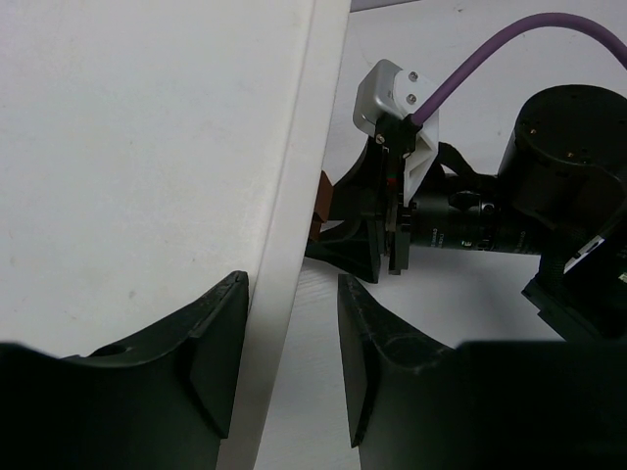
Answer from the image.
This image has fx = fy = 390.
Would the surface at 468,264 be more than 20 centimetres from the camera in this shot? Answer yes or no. yes
